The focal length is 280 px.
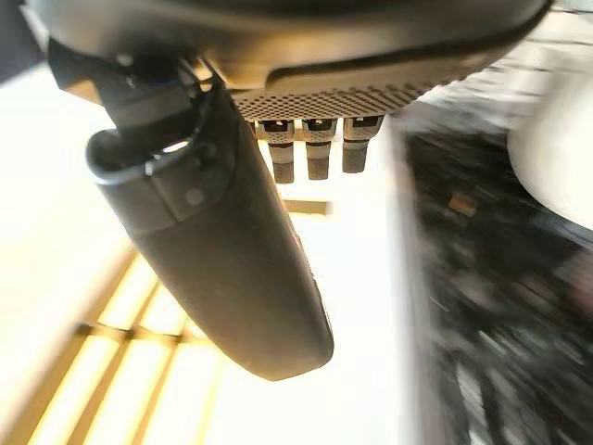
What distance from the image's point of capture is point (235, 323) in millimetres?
72

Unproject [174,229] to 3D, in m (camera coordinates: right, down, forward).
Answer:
(-0.024, 0.000, 0.054)

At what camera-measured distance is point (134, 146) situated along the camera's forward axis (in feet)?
0.166

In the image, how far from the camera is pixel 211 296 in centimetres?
6.5

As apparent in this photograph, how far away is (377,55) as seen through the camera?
47mm

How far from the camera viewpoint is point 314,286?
0.279 feet

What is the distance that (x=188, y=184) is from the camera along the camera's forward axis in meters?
0.050

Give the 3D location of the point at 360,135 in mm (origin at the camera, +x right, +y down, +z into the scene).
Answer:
(34, -50, 145)

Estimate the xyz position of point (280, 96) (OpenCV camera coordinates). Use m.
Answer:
(-0.004, -0.032, 0.065)

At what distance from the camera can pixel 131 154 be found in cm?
5.1

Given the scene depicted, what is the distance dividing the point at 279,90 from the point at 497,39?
3.8 centimetres

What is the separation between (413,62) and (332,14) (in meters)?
0.017

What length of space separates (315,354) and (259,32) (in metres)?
0.084

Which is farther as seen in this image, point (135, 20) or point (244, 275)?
point (244, 275)

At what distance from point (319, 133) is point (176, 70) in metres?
0.105

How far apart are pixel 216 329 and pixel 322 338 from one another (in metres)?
0.034

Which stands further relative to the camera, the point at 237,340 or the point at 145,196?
the point at 237,340

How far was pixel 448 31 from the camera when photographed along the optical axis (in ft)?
0.142

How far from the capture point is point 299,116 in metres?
0.089

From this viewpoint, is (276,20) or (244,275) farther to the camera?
(244,275)

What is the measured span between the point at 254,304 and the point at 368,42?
0.191 feet
